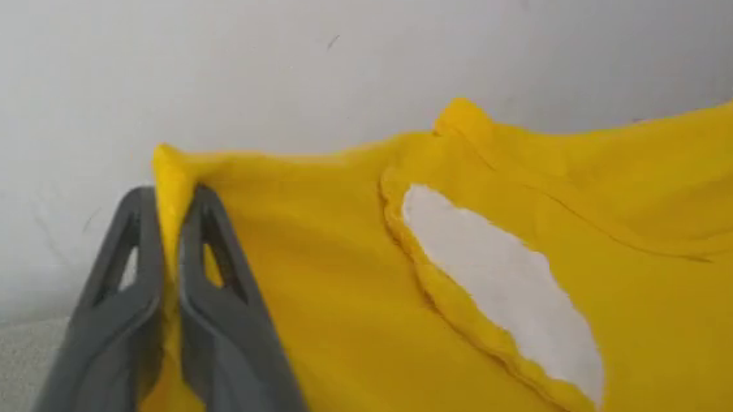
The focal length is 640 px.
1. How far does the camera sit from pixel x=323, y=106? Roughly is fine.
Approximately 49 cm.
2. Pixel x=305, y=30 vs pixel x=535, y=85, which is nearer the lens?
Pixel x=305, y=30.
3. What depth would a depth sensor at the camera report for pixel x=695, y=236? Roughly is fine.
Approximately 28 cm.
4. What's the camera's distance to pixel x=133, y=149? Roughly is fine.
Approximately 46 cm.
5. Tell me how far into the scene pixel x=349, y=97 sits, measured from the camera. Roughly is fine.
Approximately 49 cm.
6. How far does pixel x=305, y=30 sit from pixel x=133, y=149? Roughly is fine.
Approximately 15 cm.
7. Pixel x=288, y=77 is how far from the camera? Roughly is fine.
Approximately 46 cm.
